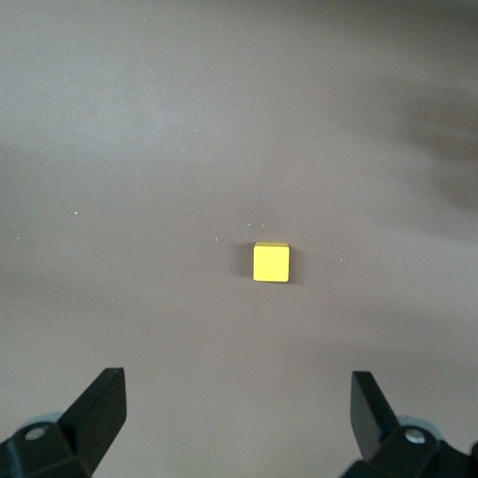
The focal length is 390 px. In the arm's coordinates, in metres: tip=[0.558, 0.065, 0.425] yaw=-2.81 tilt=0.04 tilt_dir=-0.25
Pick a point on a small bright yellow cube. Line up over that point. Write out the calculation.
Small bright yellow cube: pixel (270, 254)
Going straight down, the gripper lands at: (265, 257)
Offset right in the picture ≈ 0.007 m
Offset up in the picture ≈ 0.004 m
Picture right, in the arm's axes = (cos(yaw), sin(yaw)) = (cos(-2.81), sin(-2.81)) = (-0.946, -0.326)
Picture up, in the arm's axes = (-sin(yaw), cos(yaw)) = (0.326, -0.946)
Move = offset right × picture right + offset up × picture up = 0.007 × (-0.946, -0.326) + 0.004 × (0.326, -0.946) = (-0.005, -0.006) m
Target = tip + move = (0.558, 0.065) + (-0.005, -0.006) = (0.553, 0.059) m
Length of the move = √((-0.005)² + (-0.006)²) = 0.008 m
Already lined up (within 0.02 m)? 0.008 < 0.02, so yes
